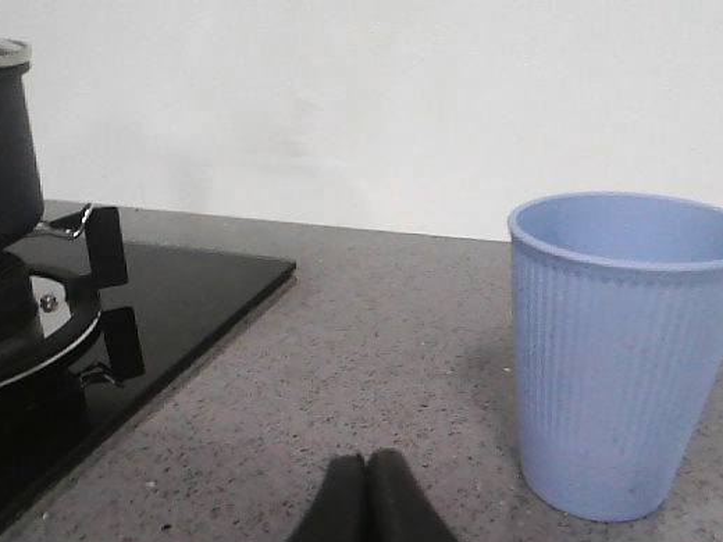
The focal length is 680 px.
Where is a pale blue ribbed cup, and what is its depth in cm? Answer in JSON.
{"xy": [633, 284], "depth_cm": 20.2}
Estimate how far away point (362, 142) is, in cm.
54.5
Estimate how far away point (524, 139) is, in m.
0.512
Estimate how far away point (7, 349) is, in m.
0.357
